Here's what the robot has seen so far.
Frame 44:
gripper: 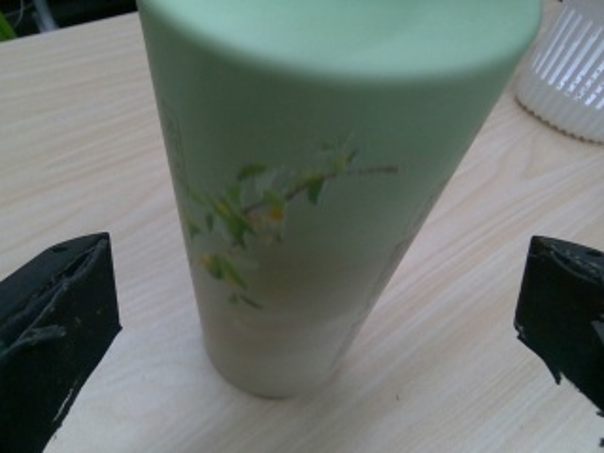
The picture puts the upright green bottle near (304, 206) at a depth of 9 cm.
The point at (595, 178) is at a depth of 33 cm.
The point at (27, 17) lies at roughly 145 cm from the camera.
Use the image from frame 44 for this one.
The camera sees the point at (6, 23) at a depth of 103 cm.
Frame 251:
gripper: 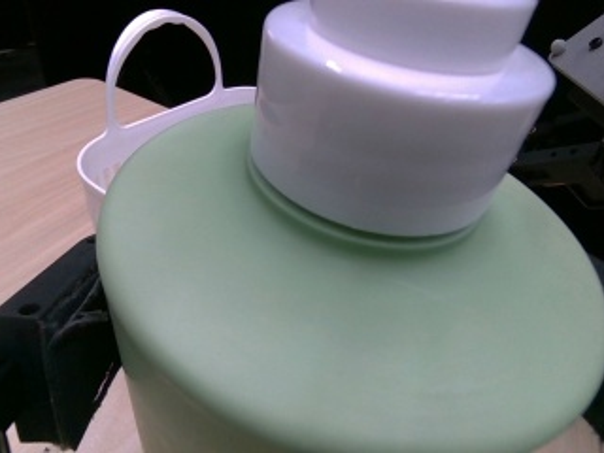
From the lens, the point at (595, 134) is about 21 cm away.
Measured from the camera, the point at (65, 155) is 36 cm away.
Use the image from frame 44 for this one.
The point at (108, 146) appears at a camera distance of 29 cm.
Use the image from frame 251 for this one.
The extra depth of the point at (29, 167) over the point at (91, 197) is 16 cm.
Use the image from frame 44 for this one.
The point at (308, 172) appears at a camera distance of 8 cm.
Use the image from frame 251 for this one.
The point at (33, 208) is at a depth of 31 cm.
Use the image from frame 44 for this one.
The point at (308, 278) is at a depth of 11 cm.
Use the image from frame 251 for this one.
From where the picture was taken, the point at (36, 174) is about 34 cm away.
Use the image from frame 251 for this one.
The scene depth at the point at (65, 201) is 32 cm.
